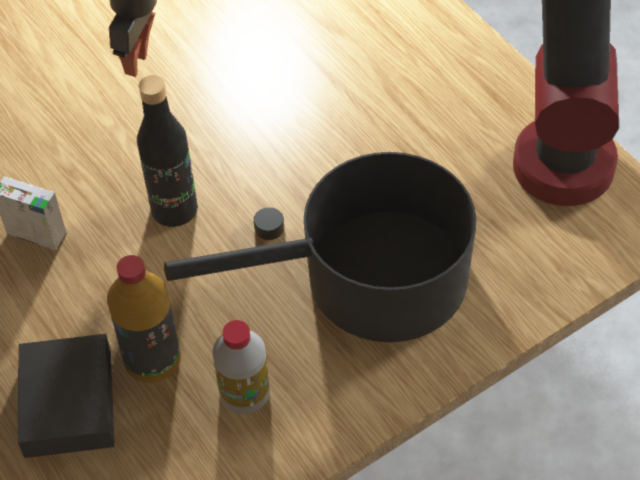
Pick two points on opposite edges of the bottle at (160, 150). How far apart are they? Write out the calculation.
Real size ≈ 5.8 cm
Edge pixels: (139, 155), (187, 146)
Size in the image = √((187 − 139)² + (155 − 146)²) = 49 px
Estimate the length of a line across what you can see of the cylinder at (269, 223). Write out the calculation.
Real size ≈ 3.6 cm
Edge pixels: (254, 223), (283, 223)
Size in the image = 283 − 254 = 29 px
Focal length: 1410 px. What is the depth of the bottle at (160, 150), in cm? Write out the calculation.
Distance = focal length × real size ÷ size in the image = 1410 × 5.8 ÷ 49 = 166.9 cm
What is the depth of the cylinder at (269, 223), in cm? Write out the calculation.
Distance = focal length × real size ÷ size in the image = 1410 × 3.6 ÷ 29 = 175.0 cm
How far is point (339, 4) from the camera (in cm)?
200.3
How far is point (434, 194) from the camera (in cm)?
171.9
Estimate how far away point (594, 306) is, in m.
1.688
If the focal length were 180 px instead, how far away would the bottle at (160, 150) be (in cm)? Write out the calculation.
Distance = focal length × real size ÷ size in the image = 180 × 5.8 ÷ 49 = 21.3 cm
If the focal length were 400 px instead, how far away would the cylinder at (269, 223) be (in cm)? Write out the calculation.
Distance = focal length × real size ÷ size in the image = 400 × 3.6 ÷ 29 = 49.7 cm
